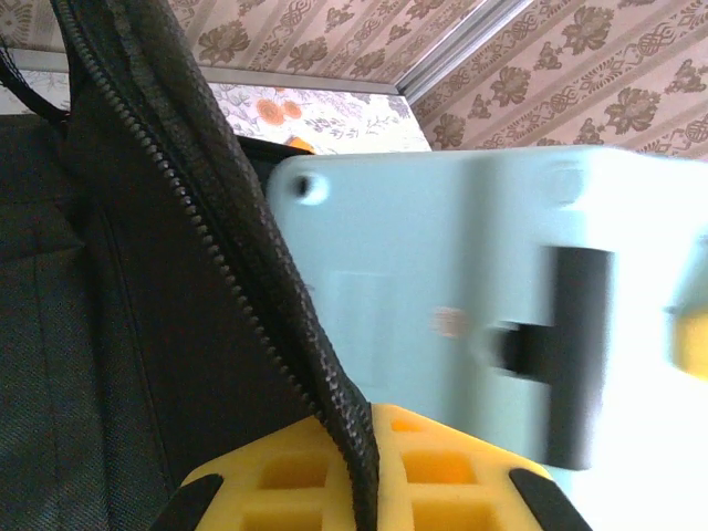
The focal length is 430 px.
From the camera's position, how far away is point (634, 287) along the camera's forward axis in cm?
12.4

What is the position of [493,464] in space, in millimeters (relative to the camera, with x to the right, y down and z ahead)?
(21, 30, 65)

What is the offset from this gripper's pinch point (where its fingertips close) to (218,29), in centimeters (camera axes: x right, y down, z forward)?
(-16.3, -30.8, 39.9)

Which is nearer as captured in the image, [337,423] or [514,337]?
[337,423]

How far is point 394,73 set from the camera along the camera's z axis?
0.804 m

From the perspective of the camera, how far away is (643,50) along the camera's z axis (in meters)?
0.612

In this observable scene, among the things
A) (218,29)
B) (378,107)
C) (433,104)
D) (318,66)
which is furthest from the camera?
(433,104)

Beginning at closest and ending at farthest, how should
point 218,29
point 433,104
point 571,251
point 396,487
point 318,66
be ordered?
1. point 396,487
2. point 571,251
3. point 218,29
4. point 318,66
5. point 433,104

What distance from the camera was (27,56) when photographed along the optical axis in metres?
0.391

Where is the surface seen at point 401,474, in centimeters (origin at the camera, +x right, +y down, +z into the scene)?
(0.6, 3.1, 6.4)

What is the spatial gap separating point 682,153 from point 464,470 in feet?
2.397

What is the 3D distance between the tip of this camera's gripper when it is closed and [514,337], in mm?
61

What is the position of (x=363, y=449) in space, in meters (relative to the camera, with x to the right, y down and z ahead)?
(0.001, 0.027, 0.063)

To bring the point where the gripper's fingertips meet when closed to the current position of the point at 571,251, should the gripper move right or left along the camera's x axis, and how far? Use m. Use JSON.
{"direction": "right", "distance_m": 0.061}

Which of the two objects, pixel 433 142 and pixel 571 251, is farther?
pixel 433 142

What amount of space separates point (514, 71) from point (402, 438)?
0.793 meters

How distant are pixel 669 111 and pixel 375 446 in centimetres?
74.2

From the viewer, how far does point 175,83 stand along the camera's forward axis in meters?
0.064

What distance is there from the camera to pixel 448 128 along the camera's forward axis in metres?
0.834

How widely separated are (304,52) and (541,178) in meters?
0.571

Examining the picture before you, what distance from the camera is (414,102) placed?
2.824 feet

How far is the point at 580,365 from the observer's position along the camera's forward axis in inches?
4.80

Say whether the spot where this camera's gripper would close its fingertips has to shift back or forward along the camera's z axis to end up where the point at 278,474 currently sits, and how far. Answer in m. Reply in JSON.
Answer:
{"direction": "back", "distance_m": 0.024}

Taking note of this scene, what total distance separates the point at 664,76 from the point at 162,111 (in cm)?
75.1

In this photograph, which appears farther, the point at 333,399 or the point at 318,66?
the point at 318,66

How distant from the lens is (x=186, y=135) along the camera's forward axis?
0.064 m

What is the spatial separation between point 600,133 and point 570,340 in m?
0.674
